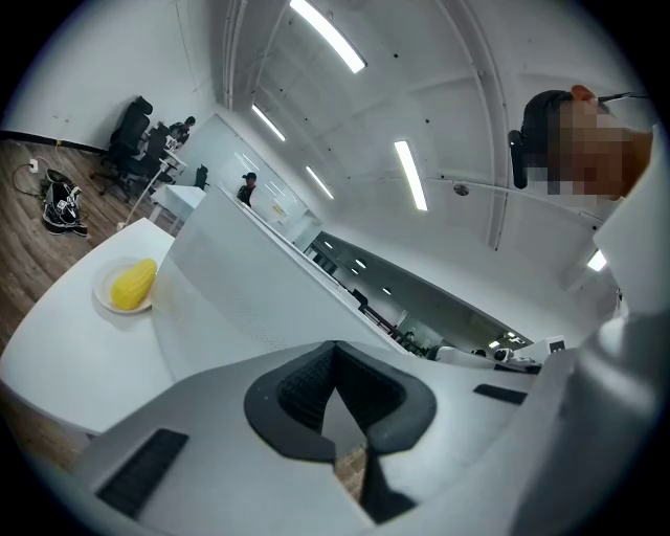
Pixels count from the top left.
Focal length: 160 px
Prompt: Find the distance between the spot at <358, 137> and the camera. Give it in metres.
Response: 3.10 m

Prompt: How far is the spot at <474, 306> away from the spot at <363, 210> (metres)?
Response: 4.14 m

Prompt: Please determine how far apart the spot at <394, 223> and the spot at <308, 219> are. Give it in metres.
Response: 3.12 m

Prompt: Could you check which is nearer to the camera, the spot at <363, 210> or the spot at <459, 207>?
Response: the spot at <459, 207>

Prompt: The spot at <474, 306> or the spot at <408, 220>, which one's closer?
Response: the spot at <474, 306>

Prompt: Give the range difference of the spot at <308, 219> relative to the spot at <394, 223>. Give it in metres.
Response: 1.58 m

